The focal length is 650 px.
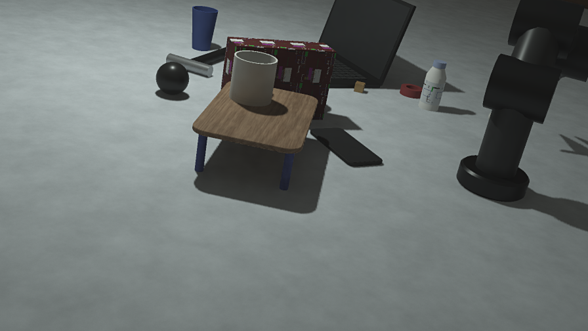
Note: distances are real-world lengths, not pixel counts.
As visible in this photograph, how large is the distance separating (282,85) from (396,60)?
737 millimetres

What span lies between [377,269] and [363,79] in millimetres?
844

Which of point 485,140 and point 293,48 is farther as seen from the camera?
point 293,48

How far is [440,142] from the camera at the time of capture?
4.405 feet

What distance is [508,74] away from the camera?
106.8cm

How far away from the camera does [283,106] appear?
1.146m

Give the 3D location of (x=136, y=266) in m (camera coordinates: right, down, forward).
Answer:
(-0.187, 0.121, 0.777)

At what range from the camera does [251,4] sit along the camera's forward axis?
2.303 meters

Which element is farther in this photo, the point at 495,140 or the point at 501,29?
the point at 501,29

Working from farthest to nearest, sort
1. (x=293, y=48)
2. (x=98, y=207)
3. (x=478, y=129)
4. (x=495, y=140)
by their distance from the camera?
(x=478, y=129)
(x=293, y=48)
(x=495, y=140)
(x=98, y=207)

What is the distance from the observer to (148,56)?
154.5 cm

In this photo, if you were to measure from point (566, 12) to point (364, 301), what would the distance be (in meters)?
0.635

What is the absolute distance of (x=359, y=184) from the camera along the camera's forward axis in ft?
3.583

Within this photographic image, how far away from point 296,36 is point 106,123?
0.955 m

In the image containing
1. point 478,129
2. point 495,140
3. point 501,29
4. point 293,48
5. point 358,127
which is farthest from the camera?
point 501,29

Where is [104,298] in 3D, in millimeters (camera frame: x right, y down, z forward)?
(-208, 146, 715)

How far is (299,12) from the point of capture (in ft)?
7.580

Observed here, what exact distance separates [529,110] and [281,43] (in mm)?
484

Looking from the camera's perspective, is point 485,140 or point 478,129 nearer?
point 485,140

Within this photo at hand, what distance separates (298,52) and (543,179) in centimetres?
53.0

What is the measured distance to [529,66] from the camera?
1070mm

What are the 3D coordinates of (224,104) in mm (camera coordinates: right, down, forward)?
(-117, -104, 1105)

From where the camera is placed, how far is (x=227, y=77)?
1.257 m
